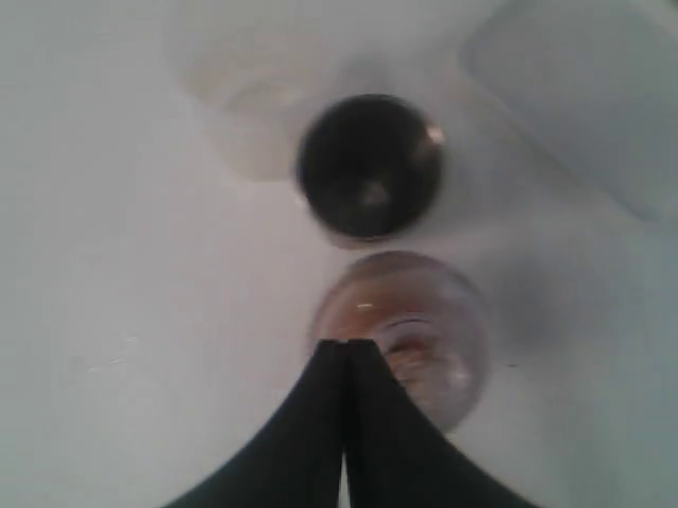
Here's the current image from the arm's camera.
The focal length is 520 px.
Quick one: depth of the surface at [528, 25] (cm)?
Roughly 45.7 centimeters
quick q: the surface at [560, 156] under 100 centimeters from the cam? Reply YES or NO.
YES
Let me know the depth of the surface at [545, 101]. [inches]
Roughly 17.5 inches
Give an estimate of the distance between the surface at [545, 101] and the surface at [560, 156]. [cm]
Roughly 5.0 centimeters
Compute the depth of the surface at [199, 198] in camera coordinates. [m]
Roughly 0.414 meters
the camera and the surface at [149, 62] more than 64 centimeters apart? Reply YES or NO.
NO
